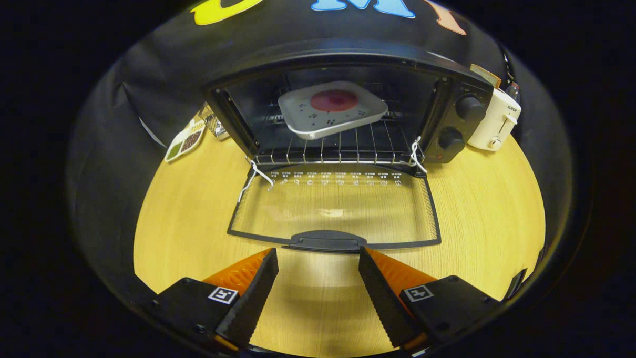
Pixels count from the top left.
depth of the white square plate
In cm, please.
Answer:
24.2
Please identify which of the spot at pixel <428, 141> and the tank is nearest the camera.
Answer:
Can't see any tank.
